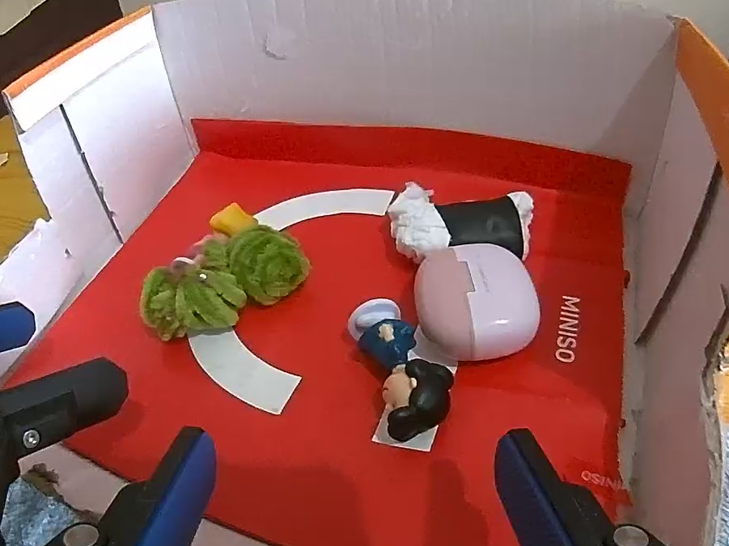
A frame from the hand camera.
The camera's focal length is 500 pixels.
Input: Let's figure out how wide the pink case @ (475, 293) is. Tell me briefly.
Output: I'd put it at 1.7 inches.
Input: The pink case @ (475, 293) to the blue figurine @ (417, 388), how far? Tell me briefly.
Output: I get 1.7 inches.
